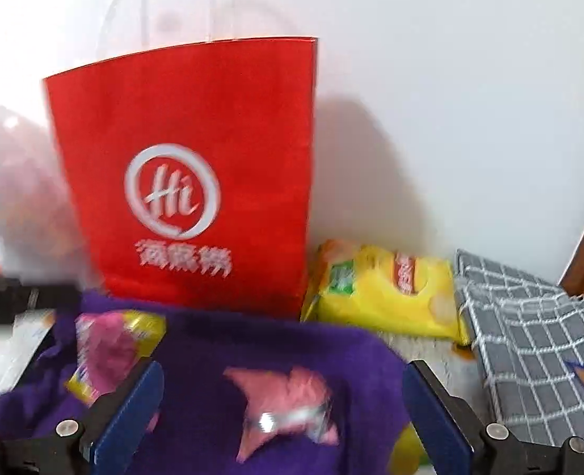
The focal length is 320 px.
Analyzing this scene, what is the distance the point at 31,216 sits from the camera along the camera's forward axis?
0.265 meters

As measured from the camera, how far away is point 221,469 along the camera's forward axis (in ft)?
0.655

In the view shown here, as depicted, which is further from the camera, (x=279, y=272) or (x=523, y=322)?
(x=523, y=322)

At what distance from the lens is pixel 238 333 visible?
11.69 inches

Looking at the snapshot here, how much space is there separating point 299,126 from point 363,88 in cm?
15.6

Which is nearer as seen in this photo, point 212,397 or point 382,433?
point 382,433

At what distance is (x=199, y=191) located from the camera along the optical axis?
0.243 metres

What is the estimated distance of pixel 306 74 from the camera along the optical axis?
0.182 metres

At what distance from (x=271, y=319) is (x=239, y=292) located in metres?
0.039

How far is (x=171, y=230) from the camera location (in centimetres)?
26.8

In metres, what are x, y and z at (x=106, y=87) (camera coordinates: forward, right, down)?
(0.196, -0.137, -0.117)

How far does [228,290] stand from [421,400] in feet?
0.760

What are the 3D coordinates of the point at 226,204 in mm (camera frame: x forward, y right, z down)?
(247, -50, -26)

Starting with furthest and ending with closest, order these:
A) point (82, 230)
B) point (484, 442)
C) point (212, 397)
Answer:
point (82, 230)
point (212, 397)
point (484, 442)

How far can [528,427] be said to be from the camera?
0.191 metres

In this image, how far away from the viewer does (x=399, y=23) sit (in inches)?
10.62

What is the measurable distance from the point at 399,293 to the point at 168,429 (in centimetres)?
26.0

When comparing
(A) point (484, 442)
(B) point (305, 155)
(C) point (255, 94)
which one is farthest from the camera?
(B) point (305, 155)

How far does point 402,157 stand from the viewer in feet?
1.144

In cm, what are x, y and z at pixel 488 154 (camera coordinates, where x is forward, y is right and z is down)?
(33.3, 23.7, -10.7)

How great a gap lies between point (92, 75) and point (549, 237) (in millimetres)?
581

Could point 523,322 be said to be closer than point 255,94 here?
No

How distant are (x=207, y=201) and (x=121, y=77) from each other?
12.0cm
